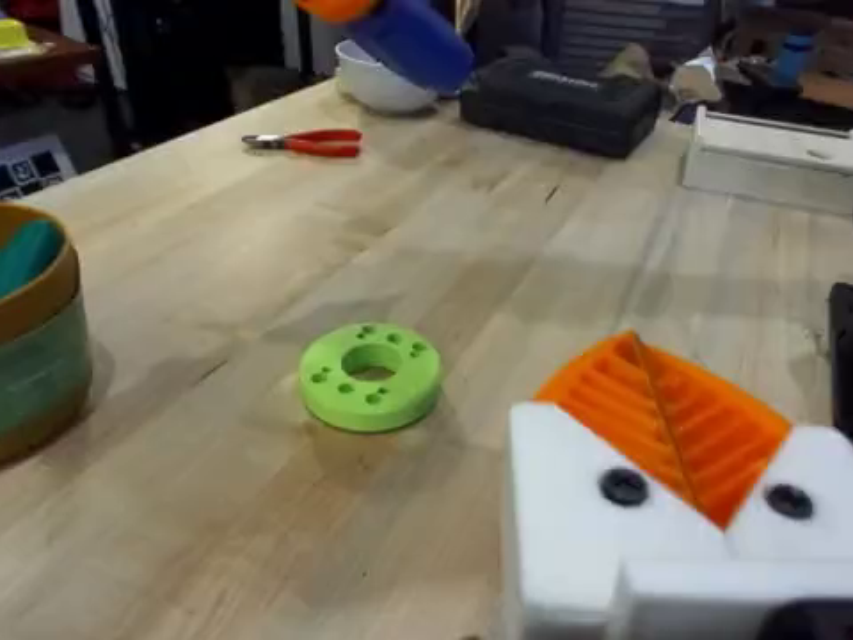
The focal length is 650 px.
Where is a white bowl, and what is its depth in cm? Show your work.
Pixel: (370, 82)
Endpoints: (337, 60), (417, 110)
Size in pixels = √((417 - 337)² + (110 - 60)²) = 94 px
Real size ≈ 11.6 cm
Depth = focal length · real size / size in pixels = 650 · 11.6 / 94 = 80.2 cm
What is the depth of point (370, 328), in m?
0.437
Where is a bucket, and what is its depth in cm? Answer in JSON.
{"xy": [4, 361], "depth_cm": 31.4}
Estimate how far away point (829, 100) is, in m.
1.675
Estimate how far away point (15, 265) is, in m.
0.335
